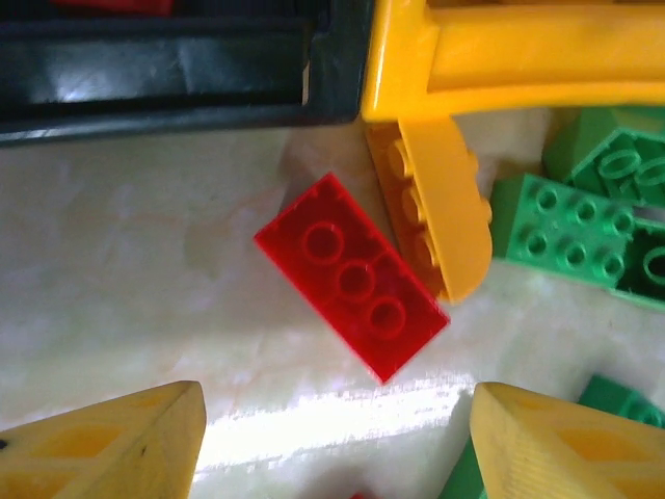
The along-axis distance from the fingertips to the yellow-orange bin at 520,51 works out to 55 mm.
To line the gripper up with the yellow-orange bin at 520,51, it should move 49 mm to the right and 66 mm up.
The gripper-frame move from the fingertips to the yellow-orange lego at 431,208 is 28 mm to the right, 23 mm up and 46 mm forward.
The TCP must translate sideways to align with the red lego at 352,276, by 5 mm to the right.
